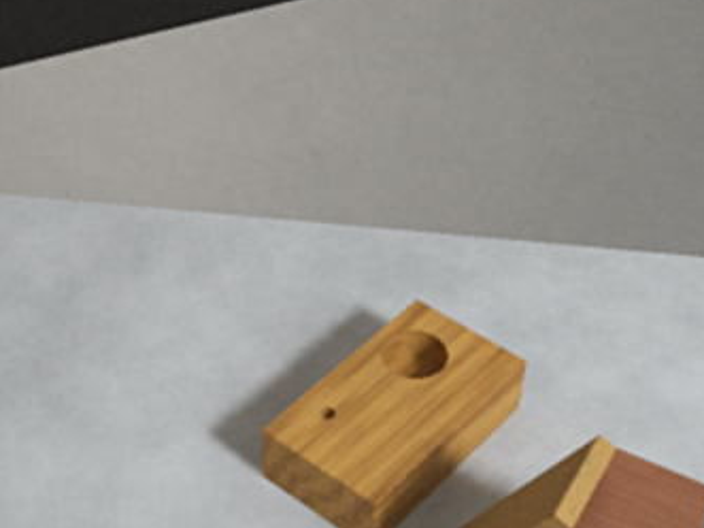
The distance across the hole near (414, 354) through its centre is 29 millimeters.
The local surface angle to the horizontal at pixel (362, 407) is 0°.
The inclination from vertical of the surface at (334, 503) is 0°.
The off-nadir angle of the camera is 48°.
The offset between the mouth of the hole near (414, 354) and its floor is 16 millimeters.
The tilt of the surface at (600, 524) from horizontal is 0°.
